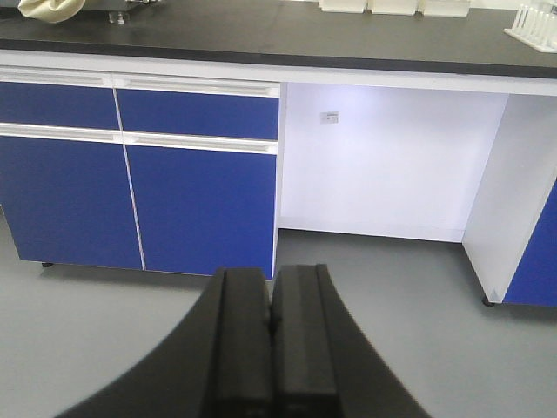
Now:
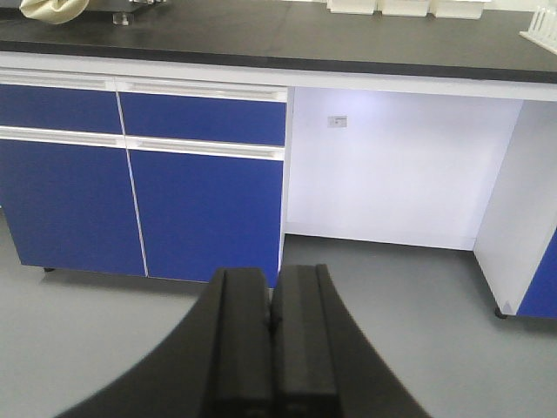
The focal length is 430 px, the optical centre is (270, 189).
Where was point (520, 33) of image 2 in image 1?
[505, 30]
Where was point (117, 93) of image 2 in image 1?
[114, 90]
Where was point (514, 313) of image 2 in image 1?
[501, 300]
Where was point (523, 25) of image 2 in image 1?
[507, 23]
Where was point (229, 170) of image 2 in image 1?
[224, 164]
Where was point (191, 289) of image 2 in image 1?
[187, 282]
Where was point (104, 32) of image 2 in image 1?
[100, 30]
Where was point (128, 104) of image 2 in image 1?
[125, 101]
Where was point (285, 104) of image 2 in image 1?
[277, 100]
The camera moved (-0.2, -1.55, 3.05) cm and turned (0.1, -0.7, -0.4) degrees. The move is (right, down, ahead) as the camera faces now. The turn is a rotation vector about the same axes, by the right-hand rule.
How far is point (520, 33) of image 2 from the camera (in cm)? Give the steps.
Match in image 1: (505, 30)
Lens distortion: small
Corrected for the turn = (505, 30) rotated by (-0.1, 0.7, 0.4) degrees = (513, 31)
Parallax in x = 513 - 520 = -7 px, too small to triangulate
Depth ≈ 114.3 cm
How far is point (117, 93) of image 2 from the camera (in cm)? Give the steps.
Match in image 1: (114, 90)
Lens distortion: small
Corrected for the turn = (114, 90) rotated by (-0.1, 0.7, 0.4) degrees = (121, 90)
Parallax in x = 121 - 117 = 4 px, too small to triangulate
Depth ≈ 99.7 cm
